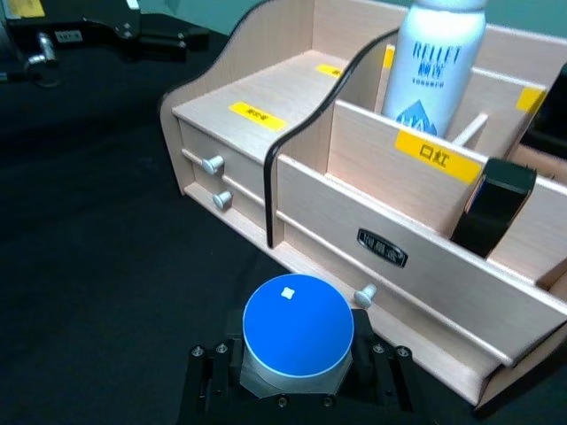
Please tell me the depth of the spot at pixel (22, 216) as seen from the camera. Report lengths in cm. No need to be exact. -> About 30 cm
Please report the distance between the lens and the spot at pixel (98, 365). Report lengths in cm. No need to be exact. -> About 21 cm
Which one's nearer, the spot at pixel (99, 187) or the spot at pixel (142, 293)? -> The spot at pixel (142, 293)
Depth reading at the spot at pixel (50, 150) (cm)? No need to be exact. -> About 37 cm
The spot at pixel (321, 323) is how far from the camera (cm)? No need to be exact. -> About 15 cm
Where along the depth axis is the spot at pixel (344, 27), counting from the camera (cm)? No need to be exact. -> About 32 cm
